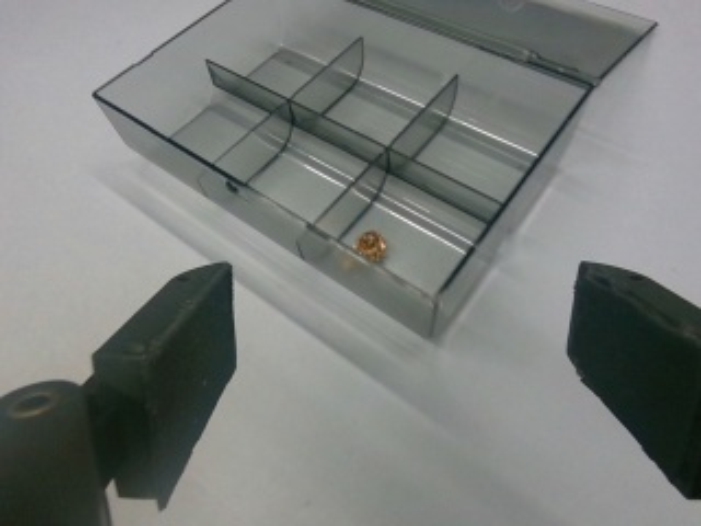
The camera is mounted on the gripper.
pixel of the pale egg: Not in frame.
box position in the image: <509, 209>
